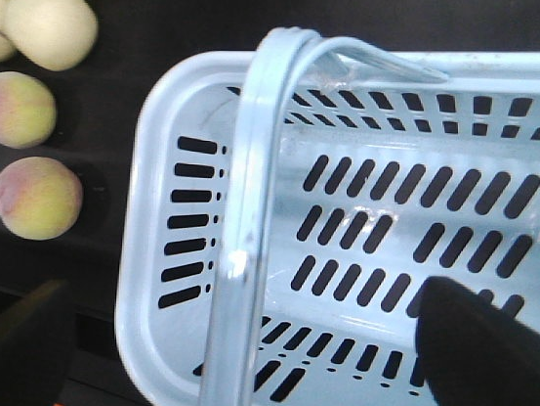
[request] Give the depth of the spot at [237, 295] relative to the camera. Report lengths in m.
[reply] About 0.143 meters from the camera.
[request] Please report the distance between the lens and the spot at [48, 396]. Report lengths in m.
[reply] Roughly 0.104 meters.
[request] distance camera the spot at [472, 341]
Report lengths in m.
[reply] Close to 0.096 meters.
[request] Who's farther from the camera here, the spot at [72, 321] or the spot at [220, 163]?
[reply] The spot at [220, 163], I'd say.
